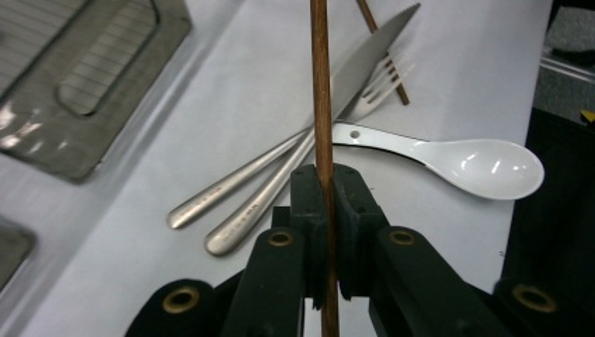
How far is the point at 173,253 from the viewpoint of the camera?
0.601 ft

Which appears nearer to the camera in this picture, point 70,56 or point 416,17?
point 70,56

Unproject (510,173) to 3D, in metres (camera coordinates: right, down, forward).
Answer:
(0.133, 0.003, 0.190)

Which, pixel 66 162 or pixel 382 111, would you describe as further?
pixel 382 111

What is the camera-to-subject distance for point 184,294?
0.192 feet

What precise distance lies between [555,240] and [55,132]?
346 mm

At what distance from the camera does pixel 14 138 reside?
5.55 inches

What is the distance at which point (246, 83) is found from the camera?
22.6 cm

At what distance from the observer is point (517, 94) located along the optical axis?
233 millimetres

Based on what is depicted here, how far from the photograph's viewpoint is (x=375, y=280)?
76 mm

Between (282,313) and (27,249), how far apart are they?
0.202 metres

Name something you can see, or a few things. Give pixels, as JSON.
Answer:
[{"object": "brown chopstick", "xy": [320, 84]}]

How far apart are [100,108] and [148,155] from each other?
0.129 feet

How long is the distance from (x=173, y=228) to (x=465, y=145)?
19.6 cm

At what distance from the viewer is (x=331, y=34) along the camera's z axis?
0.246 meters

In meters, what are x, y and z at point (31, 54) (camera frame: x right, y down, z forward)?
(-0.198, -0.086, 0.226)

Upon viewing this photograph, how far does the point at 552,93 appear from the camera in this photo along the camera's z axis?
101.2cm

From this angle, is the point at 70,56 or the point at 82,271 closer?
the point at 70,56
